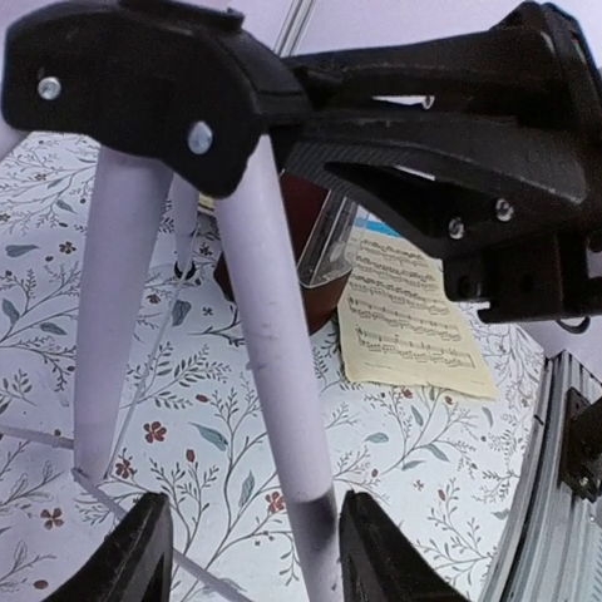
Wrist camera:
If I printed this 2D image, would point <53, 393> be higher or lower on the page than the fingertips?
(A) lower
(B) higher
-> B
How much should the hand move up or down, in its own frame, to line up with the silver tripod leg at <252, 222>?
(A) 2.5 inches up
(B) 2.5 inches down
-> A
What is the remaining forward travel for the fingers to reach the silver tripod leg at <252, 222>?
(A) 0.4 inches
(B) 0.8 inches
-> B
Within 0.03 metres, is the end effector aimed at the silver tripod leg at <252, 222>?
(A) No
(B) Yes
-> A
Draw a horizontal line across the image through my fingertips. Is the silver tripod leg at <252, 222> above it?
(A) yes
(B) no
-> A
